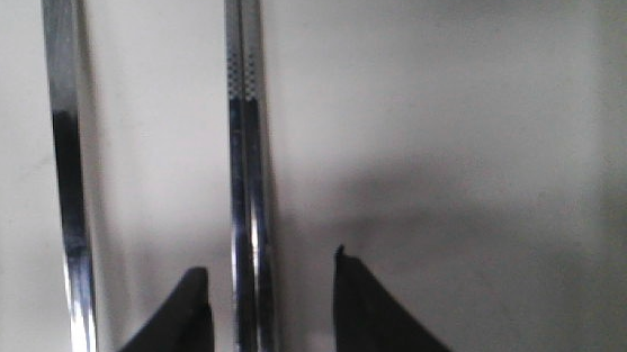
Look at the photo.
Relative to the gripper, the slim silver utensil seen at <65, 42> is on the left.
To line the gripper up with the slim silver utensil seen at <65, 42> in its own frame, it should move 2 inches to the left and 2 inches up.
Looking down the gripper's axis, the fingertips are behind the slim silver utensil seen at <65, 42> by 2 inches.
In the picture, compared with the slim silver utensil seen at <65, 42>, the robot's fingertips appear lower.
